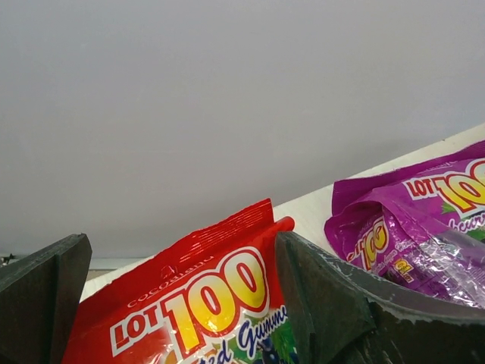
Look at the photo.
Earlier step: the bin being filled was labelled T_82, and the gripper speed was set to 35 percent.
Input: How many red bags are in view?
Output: There is one red bag.
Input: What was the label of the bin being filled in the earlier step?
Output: T_82
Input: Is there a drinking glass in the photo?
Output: No, there isn't one.
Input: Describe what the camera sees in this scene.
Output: Shiny candy bags lie on a pale surface in front of a plain light grey wall. One bag is red and reads LOT 100, and there is purple packaging with the same lettering on the right. Dark gripper fingers reach in from the bottom of the view.
